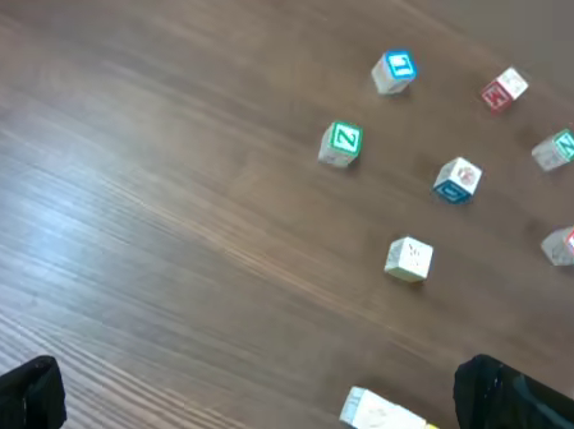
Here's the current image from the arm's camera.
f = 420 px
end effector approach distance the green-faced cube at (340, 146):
313 mm.
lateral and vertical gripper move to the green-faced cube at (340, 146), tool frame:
Right by 68 mm, then down by 27 mm.
